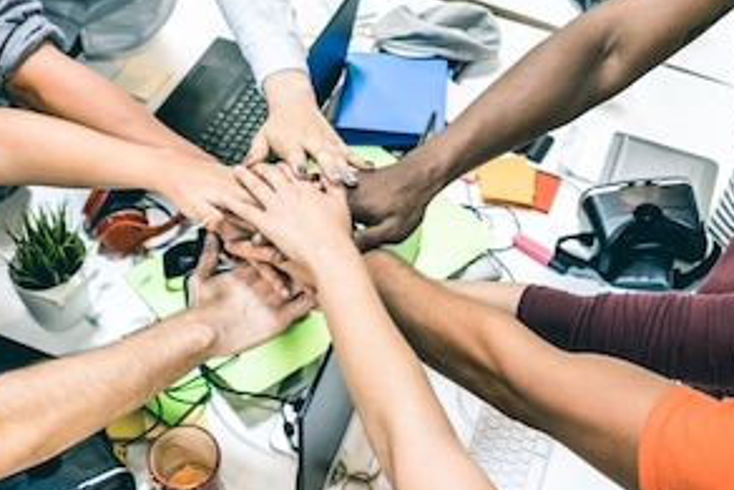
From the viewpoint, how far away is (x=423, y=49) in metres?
2.16

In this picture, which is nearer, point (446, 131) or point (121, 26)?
point (446, 131)

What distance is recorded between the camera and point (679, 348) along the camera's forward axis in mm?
1320

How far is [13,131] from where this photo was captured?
4.85ft

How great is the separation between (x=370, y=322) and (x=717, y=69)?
4.58 ft

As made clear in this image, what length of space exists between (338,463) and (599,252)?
0.63m

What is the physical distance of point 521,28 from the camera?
2.30m

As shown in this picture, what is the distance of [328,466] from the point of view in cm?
146

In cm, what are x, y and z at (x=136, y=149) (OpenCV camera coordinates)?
(-39, -16, 157)

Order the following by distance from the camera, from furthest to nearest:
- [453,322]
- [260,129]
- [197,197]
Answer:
1. [260,129]
2. [197,197]
3. [453,322]

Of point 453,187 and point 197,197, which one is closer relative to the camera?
point 197,197

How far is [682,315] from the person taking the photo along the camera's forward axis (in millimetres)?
1322

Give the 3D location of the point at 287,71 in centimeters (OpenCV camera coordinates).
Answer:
(-15, -33, 179)

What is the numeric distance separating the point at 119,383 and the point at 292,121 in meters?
0.65

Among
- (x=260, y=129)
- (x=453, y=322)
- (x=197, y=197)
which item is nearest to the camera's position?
(x=453, y=322)

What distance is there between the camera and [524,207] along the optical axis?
189 cm

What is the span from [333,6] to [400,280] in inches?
44.9

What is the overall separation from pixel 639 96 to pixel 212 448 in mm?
1269

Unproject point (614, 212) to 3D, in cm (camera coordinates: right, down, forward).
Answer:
(45, -6, 177)

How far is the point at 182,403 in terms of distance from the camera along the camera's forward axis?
5.01 feet

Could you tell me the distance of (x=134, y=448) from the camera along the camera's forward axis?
4.89 feet

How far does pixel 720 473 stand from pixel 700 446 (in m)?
0.03
